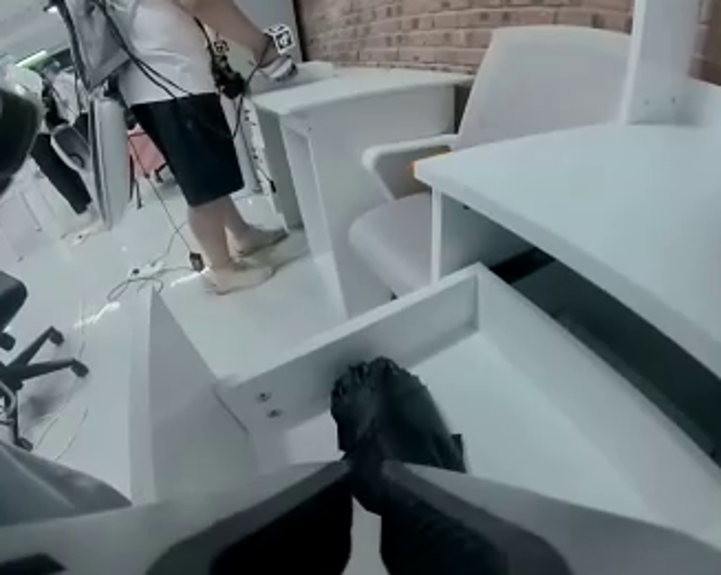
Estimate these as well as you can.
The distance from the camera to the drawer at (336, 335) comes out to 30.8 cm.
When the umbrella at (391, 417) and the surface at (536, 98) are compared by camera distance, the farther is the surface at (536, 98).
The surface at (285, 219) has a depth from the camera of 174.1 cm.
